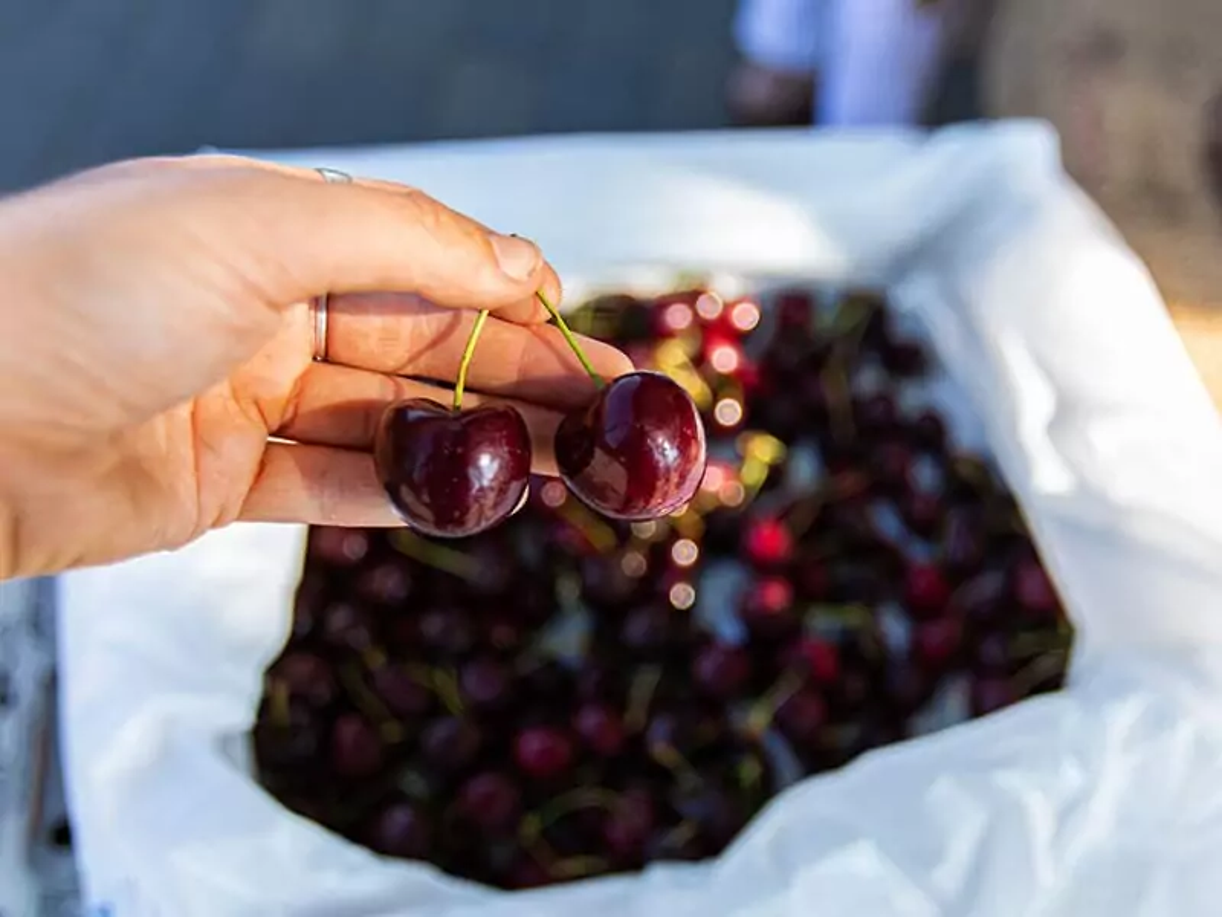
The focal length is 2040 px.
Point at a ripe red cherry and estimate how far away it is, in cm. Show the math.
Pixel: (452, 465)
Endpoints: (375, 451), (527, 479)
Span in pixels = √((527 - 375)² + (479 - 451)²) = 155 px
Actual span ≈ 2.6 cm
Distance = focal length · actual span / span in pixels = 2040 · 2.6 / 155 = 34.2 cm
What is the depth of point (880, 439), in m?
0.507
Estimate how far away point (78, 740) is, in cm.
40.3
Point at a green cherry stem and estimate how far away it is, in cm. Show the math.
Pixel: (466, 358)
Endpoints: (454, 408), (481, 309)
Span in pixels = √((481 - 454)² + (408 - 309)²) = 103 px
Actual span ≈ 1.8 cm
Distance = focal length · actual span / span in pixels = 2040 · 1.8 / 103 = 35.7 cm
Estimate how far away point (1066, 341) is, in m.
0.466
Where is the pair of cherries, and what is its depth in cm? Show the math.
Pixel: (494, 451)
Endpoints: (378, 466), (704, 439)
Span in pixels = √((704 - 378)² + (466 - 439)²) = 327 px
Actual span ≈ 5.6 cm
Distance = focal length · actual span / span in pixels = 2040 · 5.6 / 327 = 34.9 cm
